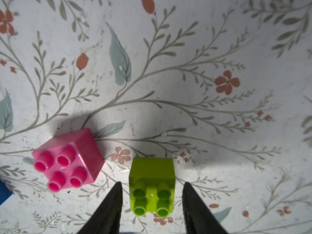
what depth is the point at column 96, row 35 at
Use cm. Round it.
8
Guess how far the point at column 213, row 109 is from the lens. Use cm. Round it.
9
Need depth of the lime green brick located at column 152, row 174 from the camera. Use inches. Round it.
4
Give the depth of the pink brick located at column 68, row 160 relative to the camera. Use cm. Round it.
8
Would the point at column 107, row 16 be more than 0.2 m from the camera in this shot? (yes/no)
No
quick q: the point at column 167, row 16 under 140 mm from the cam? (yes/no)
Yes
